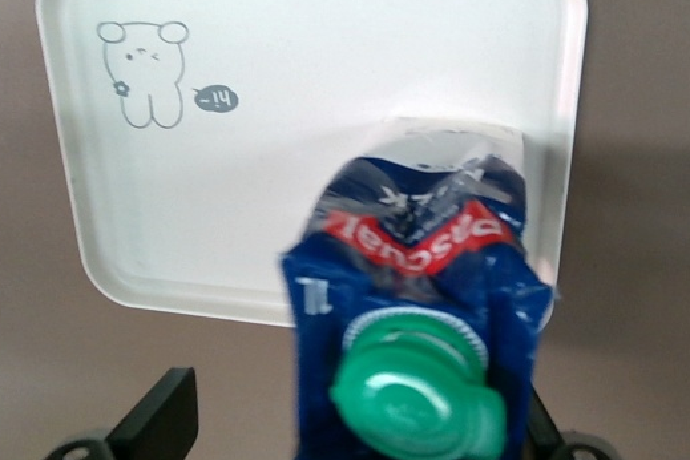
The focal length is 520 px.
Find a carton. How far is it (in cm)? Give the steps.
Pixel: (412, 277)
Endpoints: (294, 316), (539, 338)
Span in pixels = sqrt((539 - 294)^2 + (338 - 316)^2) = 246 px
Real span: about 5.2 cm
Depth = focal length * real span / span in pixels = 520 * 5.2 / 246 = 11.0 cm
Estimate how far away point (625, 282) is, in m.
0.29
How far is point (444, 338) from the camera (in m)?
0.10
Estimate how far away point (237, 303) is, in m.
0.34
